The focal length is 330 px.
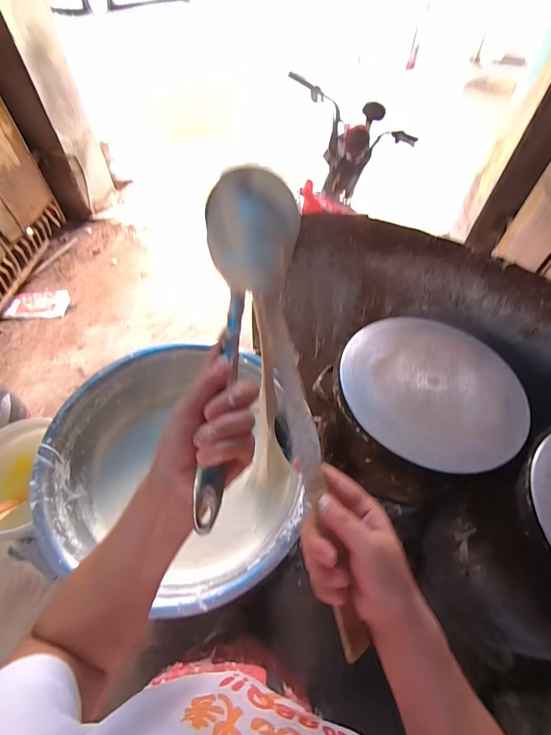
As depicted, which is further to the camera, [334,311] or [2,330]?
[2,330]

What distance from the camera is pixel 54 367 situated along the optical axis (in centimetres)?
185.6

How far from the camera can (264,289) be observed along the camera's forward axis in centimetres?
31.9

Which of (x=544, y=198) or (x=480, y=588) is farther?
(x=544, y=198)

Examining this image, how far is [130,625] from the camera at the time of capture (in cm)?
29.2

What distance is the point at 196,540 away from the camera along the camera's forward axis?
0.697 m

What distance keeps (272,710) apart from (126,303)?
220.6 cm

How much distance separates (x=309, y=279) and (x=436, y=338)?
1.394ft

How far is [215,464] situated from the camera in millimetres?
250

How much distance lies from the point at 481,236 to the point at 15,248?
2909 millimetres

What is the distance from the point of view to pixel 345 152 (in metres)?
1.470

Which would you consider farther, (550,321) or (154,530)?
(550,321)

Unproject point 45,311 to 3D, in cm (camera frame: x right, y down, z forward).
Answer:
(-142.6, -34.3, 207.2)

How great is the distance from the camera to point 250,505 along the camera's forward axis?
758 mm

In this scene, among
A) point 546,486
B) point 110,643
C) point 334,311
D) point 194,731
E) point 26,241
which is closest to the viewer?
point 194,731

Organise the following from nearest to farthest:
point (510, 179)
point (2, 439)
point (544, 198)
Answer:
point (2, 439)
point (544, 198)
point (510, 179)

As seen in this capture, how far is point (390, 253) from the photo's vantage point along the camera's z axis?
90.7 cm

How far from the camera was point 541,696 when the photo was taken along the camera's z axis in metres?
0.761

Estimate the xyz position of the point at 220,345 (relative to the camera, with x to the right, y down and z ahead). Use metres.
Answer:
(-0.050, -0.020, 0.304)

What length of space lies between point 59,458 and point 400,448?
68.3cm

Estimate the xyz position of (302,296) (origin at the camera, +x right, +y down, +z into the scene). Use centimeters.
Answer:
(8.9, -22.8, 107.4)

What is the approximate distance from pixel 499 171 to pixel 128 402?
93.20 inches

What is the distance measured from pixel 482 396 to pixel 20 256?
2.583 m
